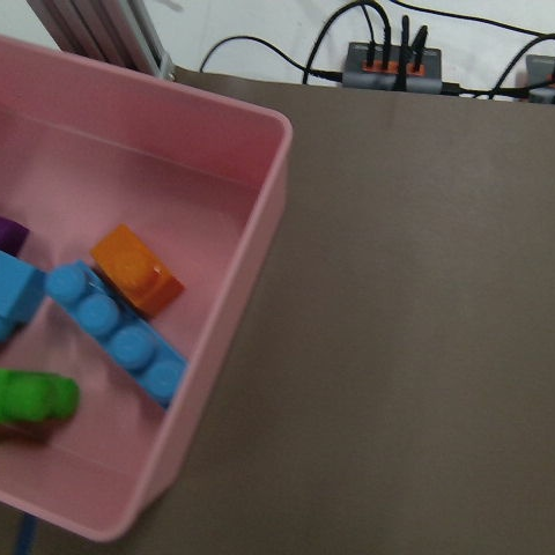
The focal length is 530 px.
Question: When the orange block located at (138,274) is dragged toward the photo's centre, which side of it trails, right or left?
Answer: Left.

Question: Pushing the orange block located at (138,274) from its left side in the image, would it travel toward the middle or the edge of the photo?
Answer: The middle.

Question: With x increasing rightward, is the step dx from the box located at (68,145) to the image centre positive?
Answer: Yes.

